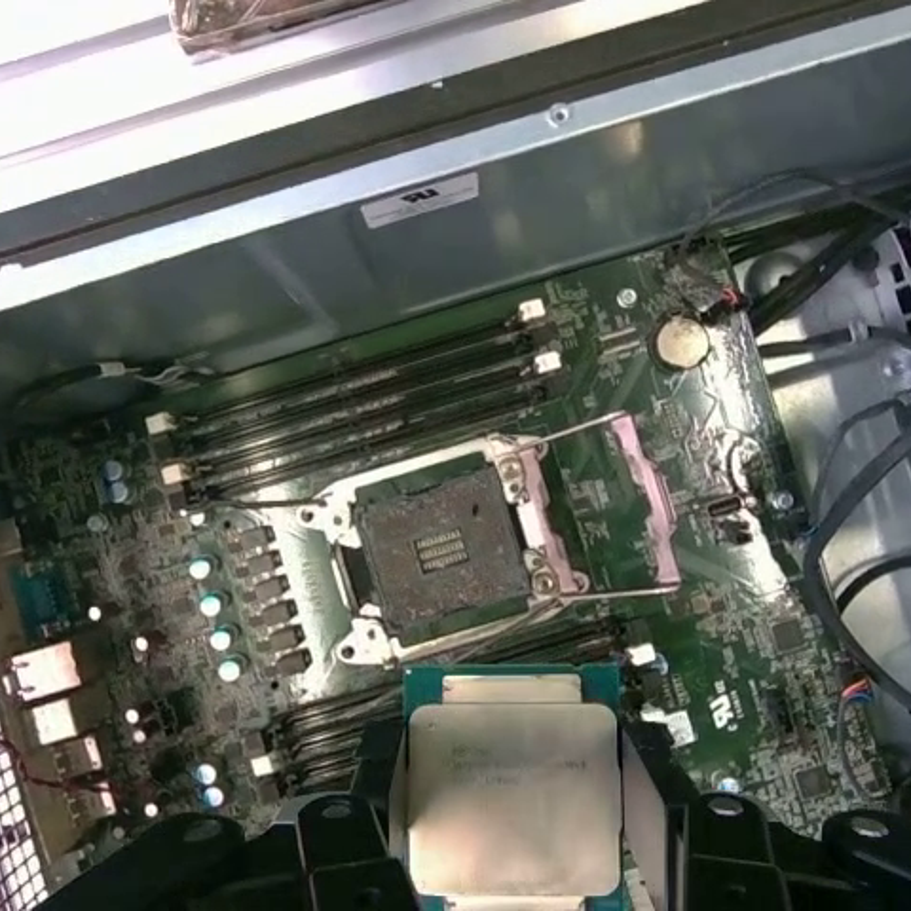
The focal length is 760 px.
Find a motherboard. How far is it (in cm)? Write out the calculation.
Pixel: (534, 475)
Edges: (37, 742), (803, 521)
Apparent size = sqrt((803 - 37)**2 + (742 - 521)**2) = 797 px
Physical size ~ 29.7 cm
Distance = focal length * physical size / apparent size = 760 * 29.7 / 797 = 28.3 cm
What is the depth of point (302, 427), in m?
0.298
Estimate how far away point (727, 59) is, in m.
0.150
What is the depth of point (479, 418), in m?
0.296
